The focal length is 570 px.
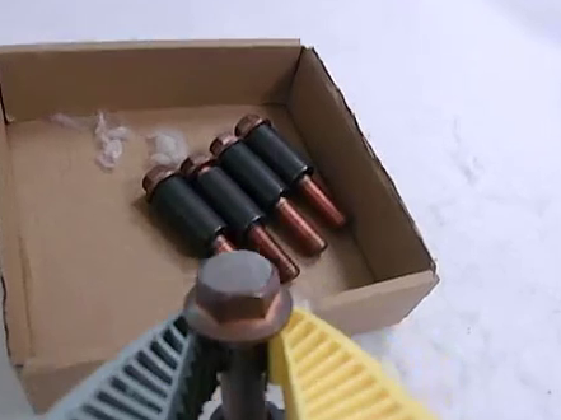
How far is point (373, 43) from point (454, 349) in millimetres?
229

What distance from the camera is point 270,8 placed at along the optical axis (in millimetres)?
411

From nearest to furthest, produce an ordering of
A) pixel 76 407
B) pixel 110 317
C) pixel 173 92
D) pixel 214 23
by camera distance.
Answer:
pixel 76 407 → pixel 110 317 → pixel 173 92 → pixel 214 23

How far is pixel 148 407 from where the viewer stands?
0.307 feet

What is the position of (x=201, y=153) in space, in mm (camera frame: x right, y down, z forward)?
(-41, -29, 296)

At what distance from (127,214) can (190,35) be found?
0.158 m

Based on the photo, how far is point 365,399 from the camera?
9.7 centimetres

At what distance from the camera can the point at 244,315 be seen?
0.114 meters

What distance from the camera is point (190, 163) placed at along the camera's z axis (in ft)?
0.943

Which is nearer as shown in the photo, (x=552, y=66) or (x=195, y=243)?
(x=195, y=243)

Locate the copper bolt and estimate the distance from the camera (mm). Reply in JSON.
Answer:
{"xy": [238, 299], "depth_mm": 113}

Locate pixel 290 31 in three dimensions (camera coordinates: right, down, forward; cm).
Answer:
(0.7, -12.4, 39.7)

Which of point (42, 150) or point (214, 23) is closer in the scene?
point (42, 150)

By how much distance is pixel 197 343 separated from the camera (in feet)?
0.371

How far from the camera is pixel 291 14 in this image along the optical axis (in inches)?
16.15

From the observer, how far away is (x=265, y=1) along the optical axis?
0.416 m

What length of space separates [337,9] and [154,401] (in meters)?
0.381

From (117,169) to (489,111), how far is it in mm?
240
